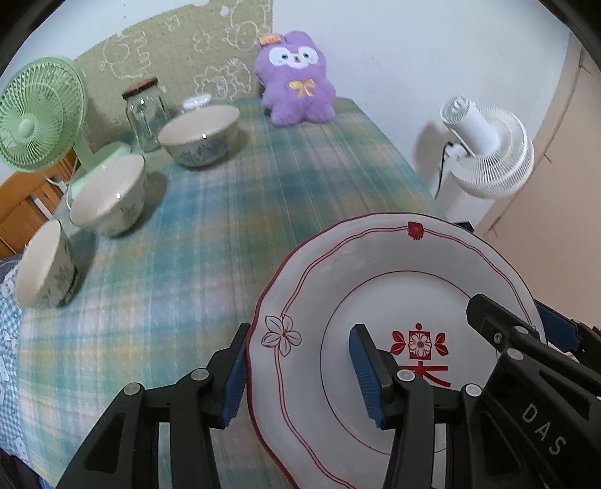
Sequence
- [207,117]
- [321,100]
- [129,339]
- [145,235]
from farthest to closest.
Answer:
[321,100] > [207,117] > [145,235] > [129,339]

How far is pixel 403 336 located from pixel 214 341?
6.08 inches

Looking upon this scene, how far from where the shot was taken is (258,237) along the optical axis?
0.252m

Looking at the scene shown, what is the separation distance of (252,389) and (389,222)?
0.118 m

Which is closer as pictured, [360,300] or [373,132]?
[360,300]

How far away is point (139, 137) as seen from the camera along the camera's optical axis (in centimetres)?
34.3

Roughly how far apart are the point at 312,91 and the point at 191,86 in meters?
0.275

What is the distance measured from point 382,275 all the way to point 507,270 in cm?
9.0

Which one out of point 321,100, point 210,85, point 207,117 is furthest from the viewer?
point 210,85

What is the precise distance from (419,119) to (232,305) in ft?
2.305

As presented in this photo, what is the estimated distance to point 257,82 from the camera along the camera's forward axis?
0.440 meters

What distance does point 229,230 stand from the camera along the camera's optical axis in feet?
0.847

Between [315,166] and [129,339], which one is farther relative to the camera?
[315,166]

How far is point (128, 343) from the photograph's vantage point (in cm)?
18.0

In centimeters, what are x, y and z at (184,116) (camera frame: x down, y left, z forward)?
(-20.9, 18.3, 31.2)

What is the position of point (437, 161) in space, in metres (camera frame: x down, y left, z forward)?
(-0.310, -0.488, 0.726)

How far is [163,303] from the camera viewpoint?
0.207 m

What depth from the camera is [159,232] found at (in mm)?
260

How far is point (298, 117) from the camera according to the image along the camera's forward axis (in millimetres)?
384

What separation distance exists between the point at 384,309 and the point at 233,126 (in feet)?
0.932

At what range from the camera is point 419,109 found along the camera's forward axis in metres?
0.547

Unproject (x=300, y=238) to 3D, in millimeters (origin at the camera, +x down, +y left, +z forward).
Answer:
(-6, 0, 251)

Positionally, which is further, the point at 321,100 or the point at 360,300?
the point at 321,100
